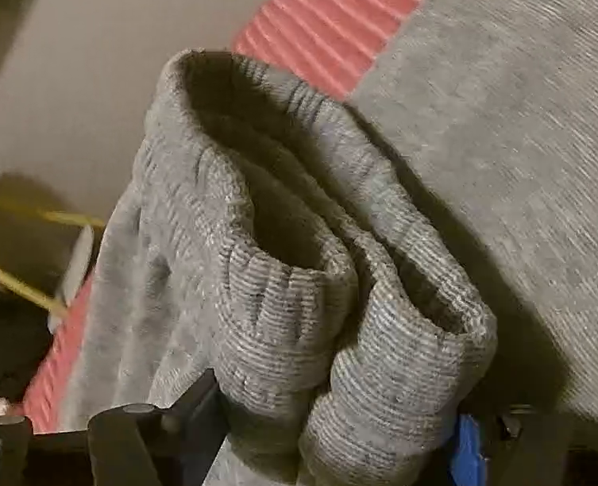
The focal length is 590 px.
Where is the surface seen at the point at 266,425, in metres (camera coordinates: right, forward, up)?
(-0.007, 0.117, -0.037)

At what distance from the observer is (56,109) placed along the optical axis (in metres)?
1.793

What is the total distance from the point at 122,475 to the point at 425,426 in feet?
0.191

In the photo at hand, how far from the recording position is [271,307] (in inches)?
4.29

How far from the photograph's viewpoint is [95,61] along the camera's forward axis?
5.657 feet

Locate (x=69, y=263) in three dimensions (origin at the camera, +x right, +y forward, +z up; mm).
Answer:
(-807, 1982, -70)

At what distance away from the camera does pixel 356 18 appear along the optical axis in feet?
1.042

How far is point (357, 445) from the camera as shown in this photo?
109 millimetres

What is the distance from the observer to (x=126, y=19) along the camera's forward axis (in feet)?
5.443

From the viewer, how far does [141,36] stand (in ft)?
5.575

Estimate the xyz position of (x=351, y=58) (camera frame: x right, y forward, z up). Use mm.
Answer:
(27, 306, 99)

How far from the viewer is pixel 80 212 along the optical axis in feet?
6.679

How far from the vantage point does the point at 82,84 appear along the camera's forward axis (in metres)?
1.763
